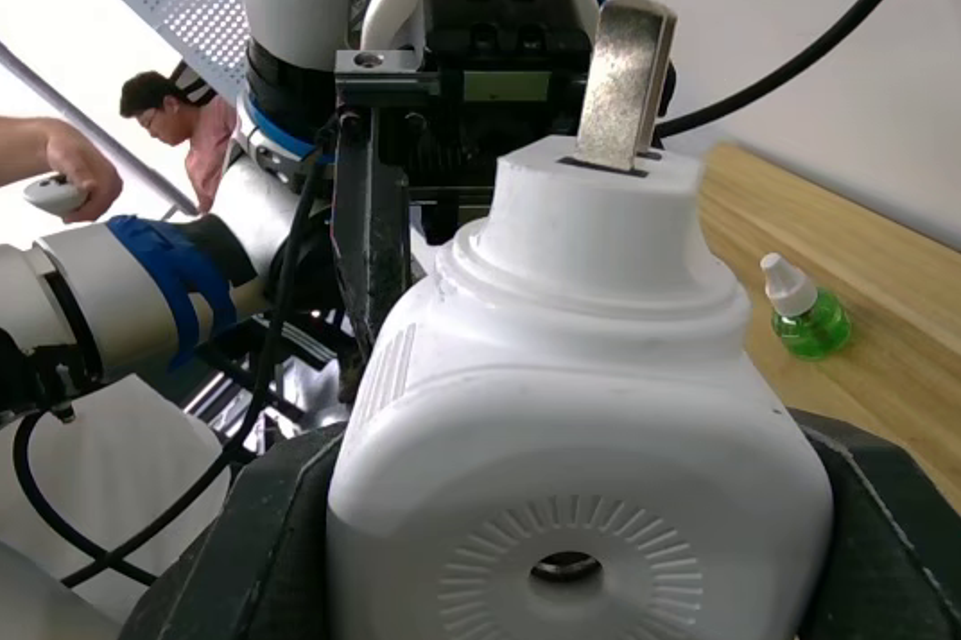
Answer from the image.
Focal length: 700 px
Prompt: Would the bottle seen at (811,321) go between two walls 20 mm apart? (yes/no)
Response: no

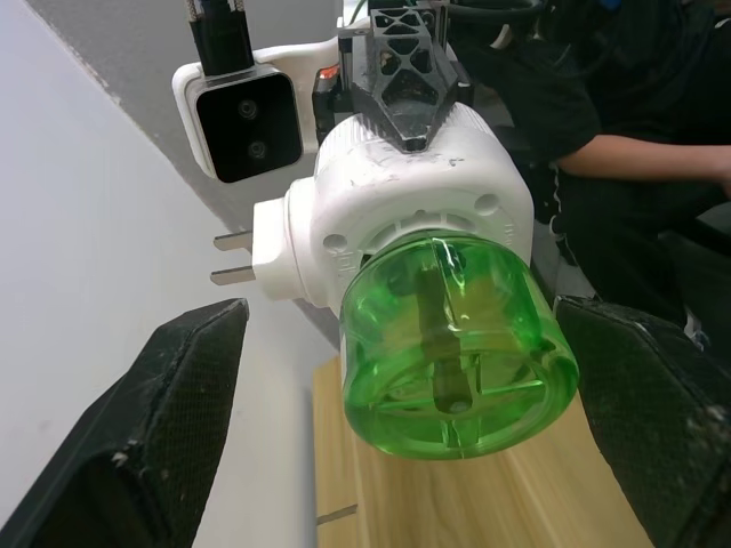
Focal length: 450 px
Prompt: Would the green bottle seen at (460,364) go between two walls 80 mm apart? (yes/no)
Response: yes

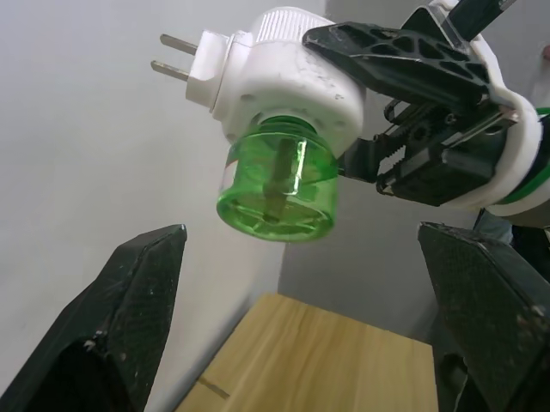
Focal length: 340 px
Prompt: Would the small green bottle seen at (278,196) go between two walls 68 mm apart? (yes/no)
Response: yes

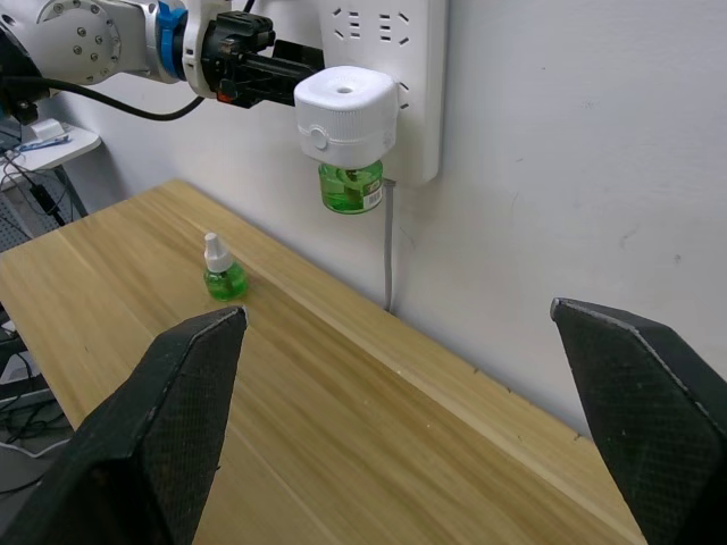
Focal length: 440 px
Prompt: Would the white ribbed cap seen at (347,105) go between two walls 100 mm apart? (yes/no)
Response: yes

